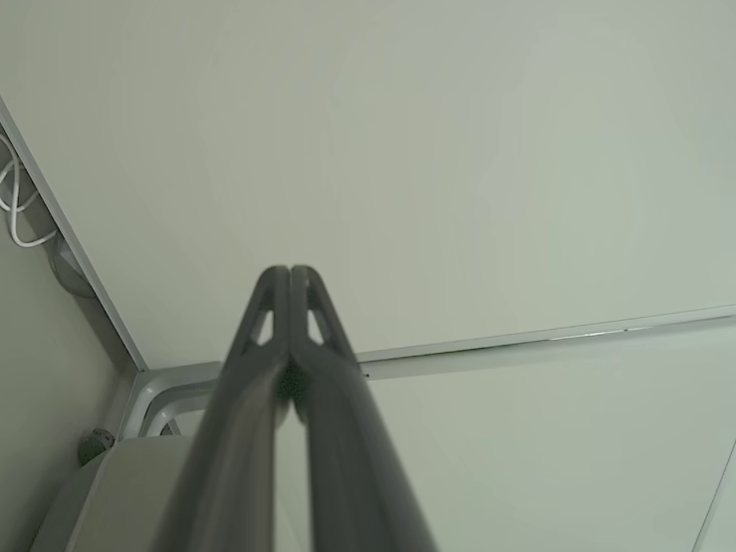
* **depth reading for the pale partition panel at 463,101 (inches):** 25
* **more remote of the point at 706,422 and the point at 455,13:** point at 706,422
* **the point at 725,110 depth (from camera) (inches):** 27
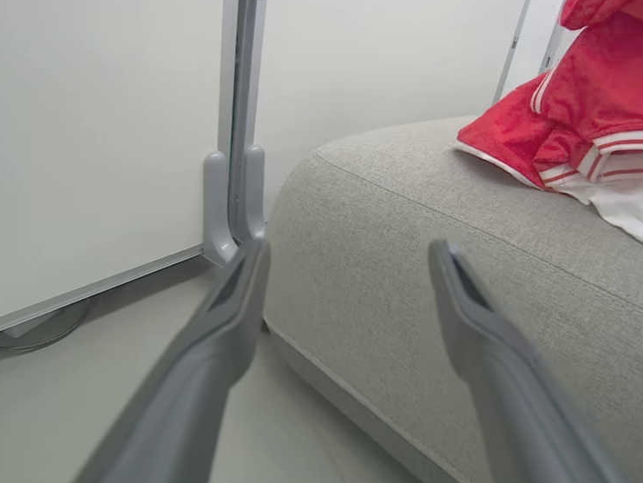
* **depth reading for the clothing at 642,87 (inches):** 12
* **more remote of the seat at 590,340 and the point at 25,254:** point at 25,254
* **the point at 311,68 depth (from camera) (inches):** 29
